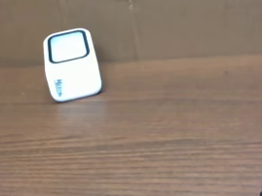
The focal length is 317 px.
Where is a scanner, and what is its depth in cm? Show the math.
Position in the image: (71, 62)
Opposite edges: (45, 71), (97, 58)
Span in the image = sqrt((97 - 45)**2 + (71 - 58)**2) = 54 px
True span ~ 9.0 cm
Distance from the camera = focal length * true span / span in the image = 317 * 9.0 / 54 = 52.8 cm
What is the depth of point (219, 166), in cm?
34.7
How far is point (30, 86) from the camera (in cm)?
63.1
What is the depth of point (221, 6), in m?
0.560
